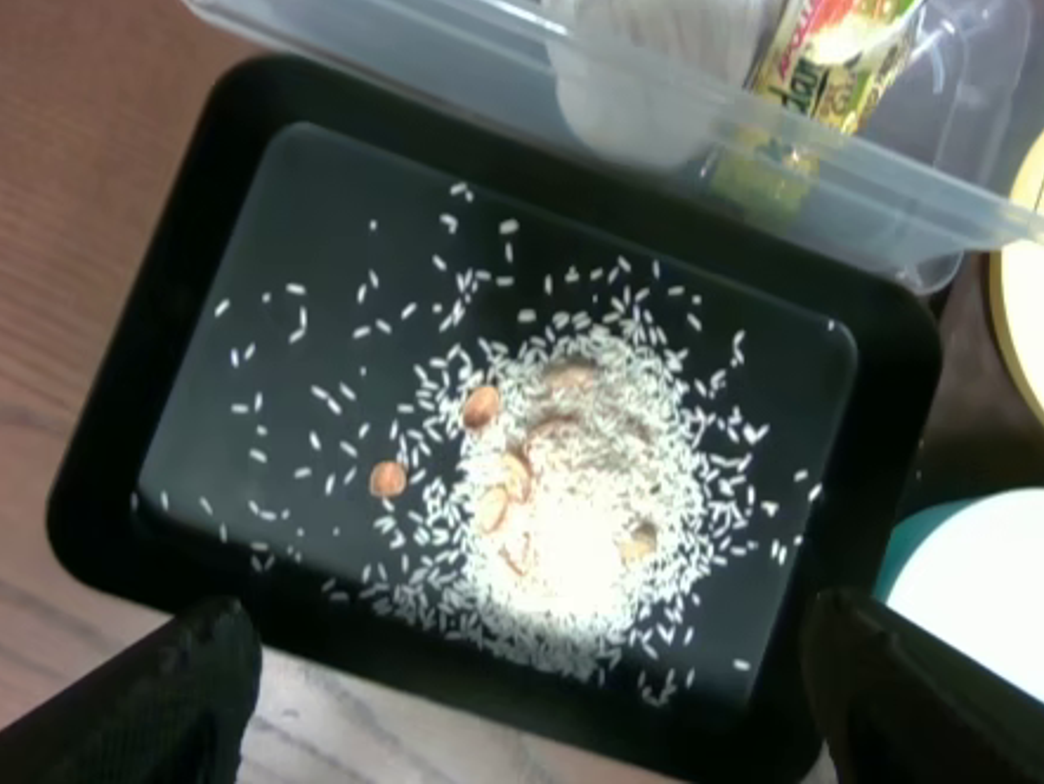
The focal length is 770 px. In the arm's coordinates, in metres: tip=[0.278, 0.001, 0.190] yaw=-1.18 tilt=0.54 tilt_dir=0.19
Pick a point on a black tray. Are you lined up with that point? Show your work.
Black tray: pixel (320, 157)
Spot straight below the gripper: (459, 485)
Offset right in the image ≈ -0.055 m
Offset up in the image ≈ 0.124 m
Image right, in the arm's axes = (cos(yaw), sin(yaw)) = (cos(-1.18), sin(-1.18)) = (0.381, -0.925)
Image up, in the arm's axes = (-sin(yaw), cos(yaw)) = (0.925, 0.381)
Move = offset right × image right + offset up × image up = -0.055 × (0.381, -0.925) + 0.124 × (0.925, 0.381) = (0.094, 0.098) m
New position = tip + move = (0.278, 0.001) + (0.094, 0.098) = (0.372, 0.099) m
Distance to move = √(0.094² + 0.098²) = 0.136 m
Lined up (within 0.02 m)? 0.136 ≥ 0.02, so no
